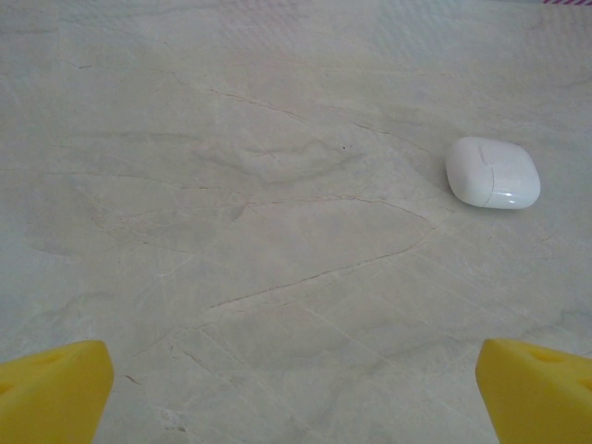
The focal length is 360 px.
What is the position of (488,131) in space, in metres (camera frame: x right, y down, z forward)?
(0.132, -0.061, 0.239)

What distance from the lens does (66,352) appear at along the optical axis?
0.08 m

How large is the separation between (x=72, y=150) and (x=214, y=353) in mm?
150

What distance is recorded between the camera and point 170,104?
0.787 feet

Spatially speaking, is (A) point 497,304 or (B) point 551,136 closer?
(A) point 497,304

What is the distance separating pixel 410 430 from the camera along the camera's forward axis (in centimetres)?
13.2

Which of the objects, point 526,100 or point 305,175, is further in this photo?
point 526,100

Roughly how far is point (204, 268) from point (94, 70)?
0.622 ft

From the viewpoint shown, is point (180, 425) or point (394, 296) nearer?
point (180, 425)

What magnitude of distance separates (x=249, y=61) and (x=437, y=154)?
6.15 inches

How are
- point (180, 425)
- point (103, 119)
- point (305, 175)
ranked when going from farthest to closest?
point (103, 119) → point (305, 175) → point (180, 425)

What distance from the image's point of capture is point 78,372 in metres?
0.08

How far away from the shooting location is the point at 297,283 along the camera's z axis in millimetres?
166

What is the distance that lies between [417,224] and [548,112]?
0.518 ft

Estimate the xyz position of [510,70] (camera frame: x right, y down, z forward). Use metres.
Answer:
(0.176, -0.122, 0.288)

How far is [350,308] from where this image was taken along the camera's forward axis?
159 millimetres

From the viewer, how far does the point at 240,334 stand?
15.0cm

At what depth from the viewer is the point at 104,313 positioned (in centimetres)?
15.3

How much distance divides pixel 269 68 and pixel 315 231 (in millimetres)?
152

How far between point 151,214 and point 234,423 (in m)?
0.11

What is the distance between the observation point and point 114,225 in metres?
0.18

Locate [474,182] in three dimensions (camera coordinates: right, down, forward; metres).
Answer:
(0.096, -0.021, 0.189)

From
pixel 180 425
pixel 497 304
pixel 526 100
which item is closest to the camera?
pixel 180 425
